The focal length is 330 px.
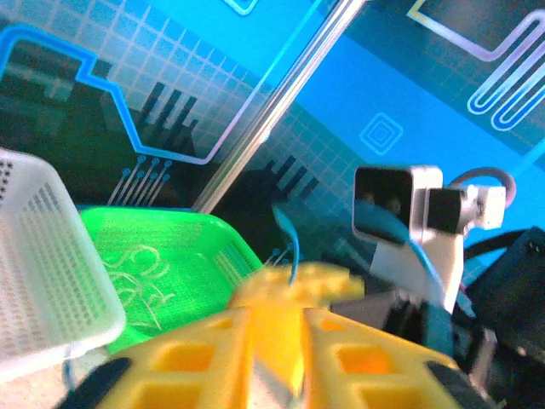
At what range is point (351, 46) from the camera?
2.516 feet

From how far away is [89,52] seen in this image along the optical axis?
496 millimetres

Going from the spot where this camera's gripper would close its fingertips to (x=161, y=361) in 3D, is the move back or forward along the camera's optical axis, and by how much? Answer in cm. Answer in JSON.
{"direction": "back", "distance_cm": 2.6}

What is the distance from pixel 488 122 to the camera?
629 mm

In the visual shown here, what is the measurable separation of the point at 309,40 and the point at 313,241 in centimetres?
48.3

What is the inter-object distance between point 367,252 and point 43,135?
66.2 centimetres

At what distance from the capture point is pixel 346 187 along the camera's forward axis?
0.77m

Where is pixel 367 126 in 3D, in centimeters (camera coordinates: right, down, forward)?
(21.5, -17.5, 74.8)

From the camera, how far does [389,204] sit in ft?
0.58

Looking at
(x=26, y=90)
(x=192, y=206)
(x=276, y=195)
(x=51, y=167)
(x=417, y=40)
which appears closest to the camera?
(x=26, y=90)

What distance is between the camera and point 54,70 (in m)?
0.48

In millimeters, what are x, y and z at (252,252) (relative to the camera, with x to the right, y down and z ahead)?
(-45, 109, 747)

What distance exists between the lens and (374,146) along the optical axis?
0.74m

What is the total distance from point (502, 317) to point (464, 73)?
62.0 cm

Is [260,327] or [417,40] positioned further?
[417,40]

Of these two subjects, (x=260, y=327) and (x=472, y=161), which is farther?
(x=472, y=161)

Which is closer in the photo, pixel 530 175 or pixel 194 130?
pixel 530 175

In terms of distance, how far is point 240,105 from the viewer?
79.4 centimetres

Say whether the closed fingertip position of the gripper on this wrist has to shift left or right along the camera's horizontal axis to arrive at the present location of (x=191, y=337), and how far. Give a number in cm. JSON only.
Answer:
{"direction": "left", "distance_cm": 1.9}

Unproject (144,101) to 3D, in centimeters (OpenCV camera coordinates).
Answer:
(-24.0, -19.1, 61.8)

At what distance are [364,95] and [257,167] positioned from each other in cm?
32.3

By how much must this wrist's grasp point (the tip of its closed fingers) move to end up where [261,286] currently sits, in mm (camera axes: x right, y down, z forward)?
(-6, 3, 56)

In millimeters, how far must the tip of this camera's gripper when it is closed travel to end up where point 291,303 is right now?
44

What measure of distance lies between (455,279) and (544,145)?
1.923 ft

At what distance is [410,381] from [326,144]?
766 millimetres

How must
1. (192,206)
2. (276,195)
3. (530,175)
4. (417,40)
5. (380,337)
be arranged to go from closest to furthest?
(380,337)
(530,175)
(417,40)
(276,195)
(192,206)

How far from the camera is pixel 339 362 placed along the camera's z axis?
2.53 inches
